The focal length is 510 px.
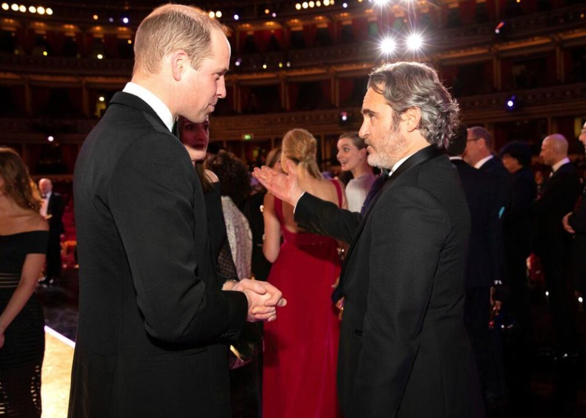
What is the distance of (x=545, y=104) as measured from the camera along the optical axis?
19.9 metres

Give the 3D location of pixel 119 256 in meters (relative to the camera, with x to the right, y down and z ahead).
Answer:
(-0.45, 0.12, 1.32)

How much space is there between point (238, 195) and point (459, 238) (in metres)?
2.56

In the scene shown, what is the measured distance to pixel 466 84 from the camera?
2306 centimetres

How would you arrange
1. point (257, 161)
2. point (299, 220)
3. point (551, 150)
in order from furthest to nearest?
point (257, 161) → point (551, 150) → point (299, 220)

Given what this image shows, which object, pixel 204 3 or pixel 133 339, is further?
pixel 204 3

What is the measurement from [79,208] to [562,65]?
22.9 meters

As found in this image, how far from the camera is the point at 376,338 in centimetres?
163

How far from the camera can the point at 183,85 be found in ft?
4.73

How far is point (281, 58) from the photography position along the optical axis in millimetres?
25453

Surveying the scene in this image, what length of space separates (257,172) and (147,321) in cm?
125

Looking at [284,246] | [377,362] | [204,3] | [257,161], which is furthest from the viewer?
[204,3]

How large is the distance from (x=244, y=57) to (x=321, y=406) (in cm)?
2432

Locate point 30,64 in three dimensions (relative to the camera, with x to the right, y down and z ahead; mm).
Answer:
(-12363, -6808, 24234)

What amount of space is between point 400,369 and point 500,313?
351 cm

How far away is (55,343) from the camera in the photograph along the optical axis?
4.93 meters

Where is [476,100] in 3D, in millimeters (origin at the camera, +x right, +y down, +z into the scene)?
(7618, -4500, 21344)

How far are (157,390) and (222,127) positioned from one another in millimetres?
24679

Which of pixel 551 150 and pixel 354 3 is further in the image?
pixel 354 3

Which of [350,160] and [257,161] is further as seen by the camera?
[257,161]

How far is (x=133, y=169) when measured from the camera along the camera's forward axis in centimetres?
121

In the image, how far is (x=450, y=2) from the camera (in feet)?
75.6

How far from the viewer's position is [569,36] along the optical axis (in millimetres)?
20000
